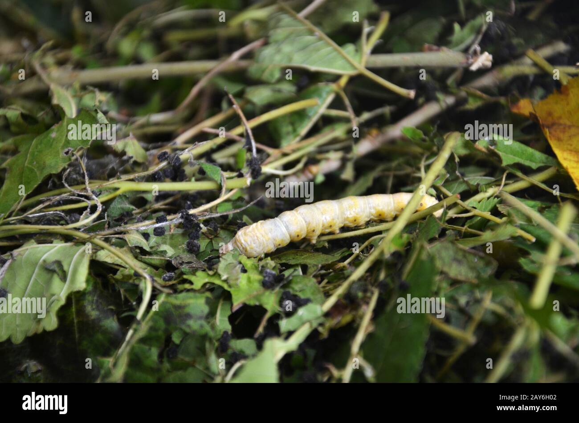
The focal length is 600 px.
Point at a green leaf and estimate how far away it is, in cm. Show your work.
Position in the image: (401, 332)
Endpoints: (384, 380), (426, 256)
Apparent size = sqrt((426 - 384)^2 + (380 - 256)^2) = 131 px
Real size: about 3.3 cm
Depth = focal length * real size / apparent size = 600 * 3.3 / 131 = 15.1 cm
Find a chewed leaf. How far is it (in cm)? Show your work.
Position in the image: (303, 49)
Endpoints: (269, 38), (357, 61)
Apparent size = sqrt((357 - 269)^2 + (61 - 38)^2) = 91 px
Real size: about 3.5 cm
Depth = focal length * real size / apparent size = 600 * 3.5 / 91 = 23.1 cm
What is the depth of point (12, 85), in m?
0.236
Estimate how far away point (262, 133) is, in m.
0.231
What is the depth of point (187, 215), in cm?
19.0
